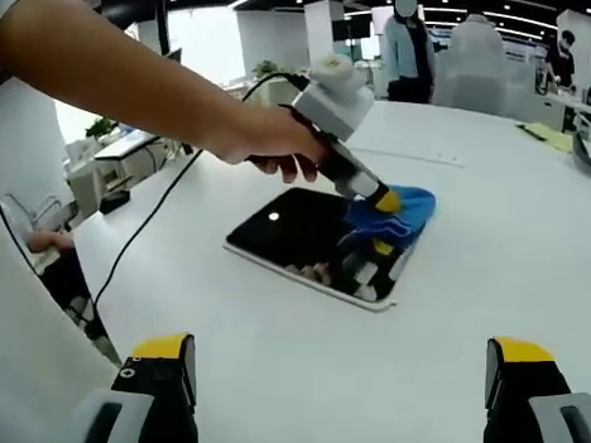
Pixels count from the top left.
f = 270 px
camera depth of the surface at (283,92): 157.6 inches
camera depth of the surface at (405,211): 12.2 inches
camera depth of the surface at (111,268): 14.0 inches
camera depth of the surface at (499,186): 13.9 inches
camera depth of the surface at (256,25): 180.8 inches
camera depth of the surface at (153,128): 7.6 inches
